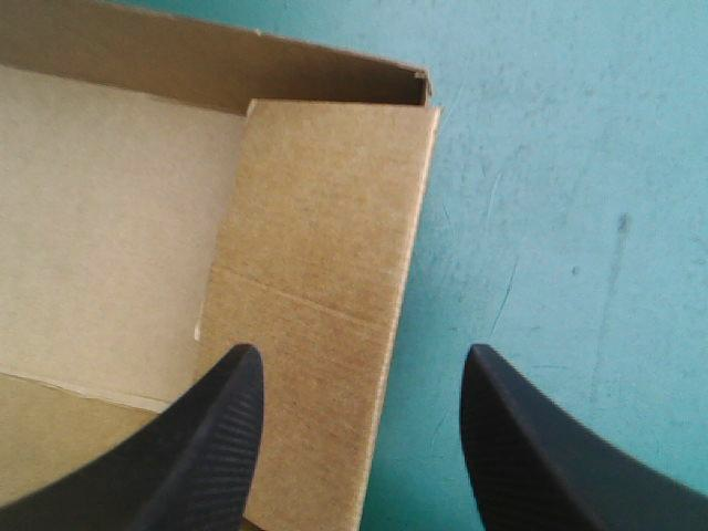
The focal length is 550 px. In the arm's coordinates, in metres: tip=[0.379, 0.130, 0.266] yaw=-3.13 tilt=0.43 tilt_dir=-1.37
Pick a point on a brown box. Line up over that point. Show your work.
Brown box: pixel (175, 227)
Going straight down, the gripper lands at: (372, 343)
Offset right in the picture ~ -0.119 m
Offset up in the picture ~ 0.048 m
Picture right, in the arm's axes = (cos(yaw), sin(yaw)) = (cos(-3.13), sin(-3.13)) = (-1.000, -0.012)
Picture up, in the arm's axes = (-sin(yaw), cos(yaw)) = (0.012, -1.000)
Move = offset right * picture right + offset up * picture up = -0.119 * (-1.000, -0.012) + 0.048 * (0.012, -1.000) = (0.120, -0.047) m
Goal = tip + move = (0.379, 0.130) + (0.120, -0.047) = (0.499, 0.083) m
Distance to move = sqrt(0.120**2 + (-0.047)**2) = 0.129 m
Lined up before the move (within 0.02 m)? 0.129 >= 0.02, so no
